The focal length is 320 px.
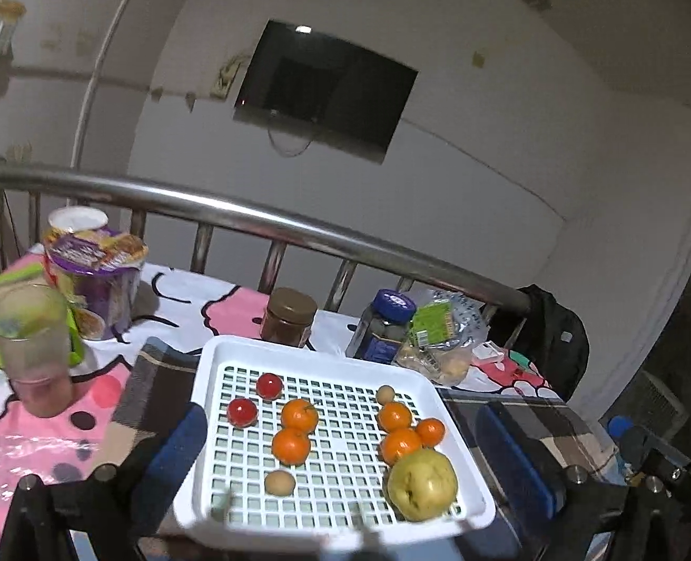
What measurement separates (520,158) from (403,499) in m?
2.022

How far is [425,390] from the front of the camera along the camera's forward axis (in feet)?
1.444

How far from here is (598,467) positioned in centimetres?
41.2

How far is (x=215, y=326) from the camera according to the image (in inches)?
17.54

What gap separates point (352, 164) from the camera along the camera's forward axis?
1.574m

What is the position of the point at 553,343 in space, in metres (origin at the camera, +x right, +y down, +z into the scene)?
(0.591, 0.166, 0.768)

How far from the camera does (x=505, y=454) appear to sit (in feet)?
0.259

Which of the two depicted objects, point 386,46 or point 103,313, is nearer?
point 103,313

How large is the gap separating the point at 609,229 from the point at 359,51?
1.832 m

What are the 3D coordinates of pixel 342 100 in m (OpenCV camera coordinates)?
(-0.013, -0.851, 1.356)

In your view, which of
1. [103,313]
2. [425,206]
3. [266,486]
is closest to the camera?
[266,486]

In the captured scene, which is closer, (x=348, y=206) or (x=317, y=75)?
(x=317, y=75)

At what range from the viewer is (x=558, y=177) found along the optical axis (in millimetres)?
1790

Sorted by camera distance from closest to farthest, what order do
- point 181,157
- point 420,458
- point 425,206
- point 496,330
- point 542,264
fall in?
point 420,458
point 496,330
point 181,157
point 425,206
point 542,264

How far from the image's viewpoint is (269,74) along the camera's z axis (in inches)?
48.81

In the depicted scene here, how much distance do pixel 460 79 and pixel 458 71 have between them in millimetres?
48

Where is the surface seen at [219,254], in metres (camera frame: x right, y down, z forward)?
(-0.660, -0.143, 1.612)

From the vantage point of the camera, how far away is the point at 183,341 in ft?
1.257

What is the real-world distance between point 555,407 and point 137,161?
194.7 centimetres

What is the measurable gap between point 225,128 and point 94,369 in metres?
1.429

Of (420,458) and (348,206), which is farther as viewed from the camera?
(348,206)

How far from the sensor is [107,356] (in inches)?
11.44

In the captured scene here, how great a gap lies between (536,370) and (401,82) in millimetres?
1372
